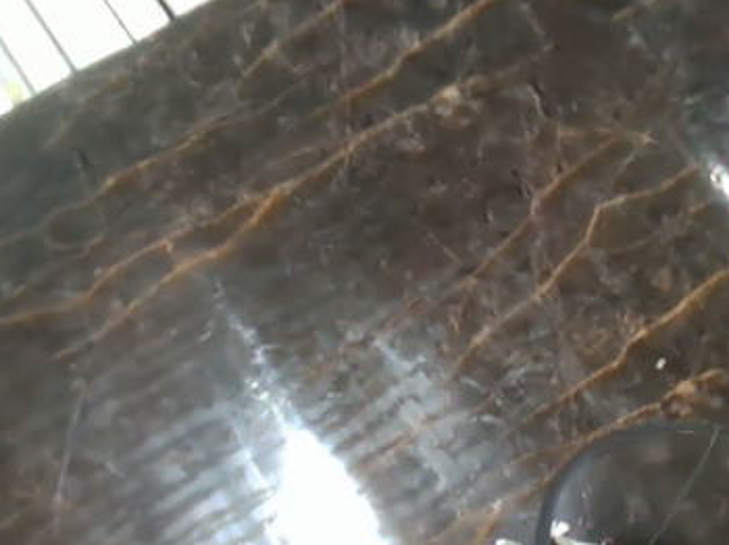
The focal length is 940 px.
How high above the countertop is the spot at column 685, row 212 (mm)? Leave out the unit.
0

